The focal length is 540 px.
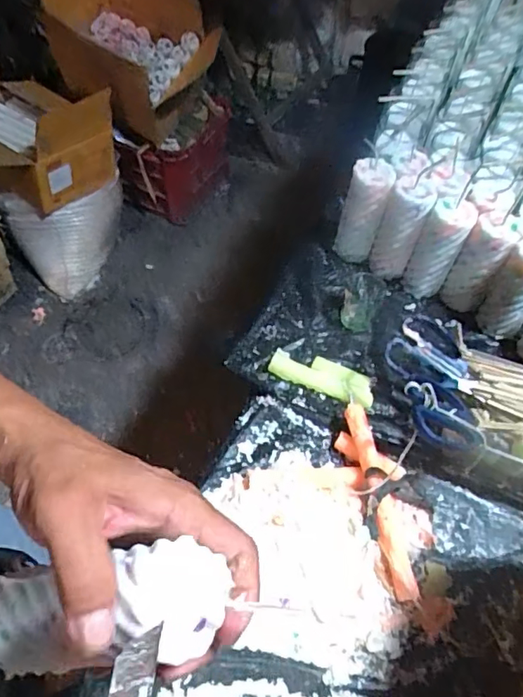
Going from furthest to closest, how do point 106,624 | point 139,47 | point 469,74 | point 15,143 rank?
1. point 139,47
2. point 15,143
3. point 469,74
4. point 106,624

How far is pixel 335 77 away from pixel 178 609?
9.343 ft

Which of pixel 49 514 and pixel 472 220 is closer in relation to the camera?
pixel 49 514

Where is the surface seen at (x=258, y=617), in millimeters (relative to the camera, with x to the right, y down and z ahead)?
(-3, 243, 490)

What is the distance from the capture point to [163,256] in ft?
5.70

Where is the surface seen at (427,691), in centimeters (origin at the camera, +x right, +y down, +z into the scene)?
(14.5, 30.1, 47.5)

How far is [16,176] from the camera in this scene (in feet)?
4.44

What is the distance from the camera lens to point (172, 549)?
0.25m

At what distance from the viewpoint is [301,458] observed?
58.4 centimetres

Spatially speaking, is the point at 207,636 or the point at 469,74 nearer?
the point at 207,636

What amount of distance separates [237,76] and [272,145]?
27.8cm

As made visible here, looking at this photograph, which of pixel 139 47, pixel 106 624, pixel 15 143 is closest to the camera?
pixel 106 624

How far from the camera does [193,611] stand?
0.25m

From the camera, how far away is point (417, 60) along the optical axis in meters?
0.92

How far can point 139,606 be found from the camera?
0.23 metres

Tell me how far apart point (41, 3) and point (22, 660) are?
1776mm

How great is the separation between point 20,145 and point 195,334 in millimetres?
666

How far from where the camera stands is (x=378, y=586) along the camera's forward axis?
1.678 feet

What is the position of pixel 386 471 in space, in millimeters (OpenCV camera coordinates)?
(129, 126, 559)

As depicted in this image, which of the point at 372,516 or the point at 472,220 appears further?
the point at 472,220

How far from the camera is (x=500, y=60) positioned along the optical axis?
931 mm

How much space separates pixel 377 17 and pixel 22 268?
6.344 feet

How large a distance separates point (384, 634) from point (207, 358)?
1.10 metres
